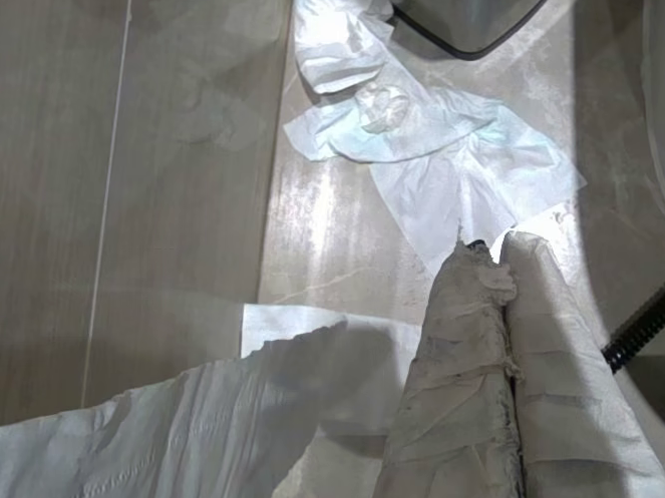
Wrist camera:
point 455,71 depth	58.4 cm.
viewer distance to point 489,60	58.0 cm.
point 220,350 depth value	52.9 cm.
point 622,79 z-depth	56.3 cm.
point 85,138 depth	31.6 cm.
